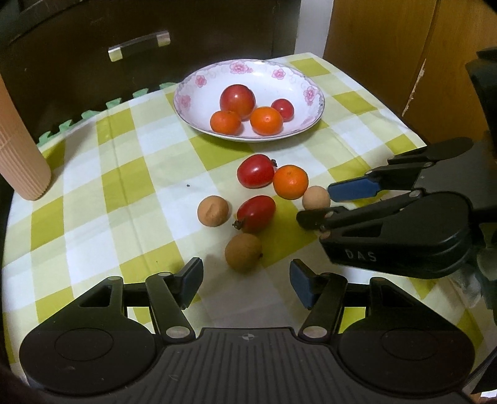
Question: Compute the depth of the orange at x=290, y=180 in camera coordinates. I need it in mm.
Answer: Looks like 204 millimetres.

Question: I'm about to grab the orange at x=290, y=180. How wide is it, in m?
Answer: The orange at x=290, y=180: about 0.032 metres.

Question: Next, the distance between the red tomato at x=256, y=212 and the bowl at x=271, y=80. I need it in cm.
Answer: Around 22.5 centimetres, point to point.

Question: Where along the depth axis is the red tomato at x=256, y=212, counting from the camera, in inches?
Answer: Estimated at 7.4 inches.

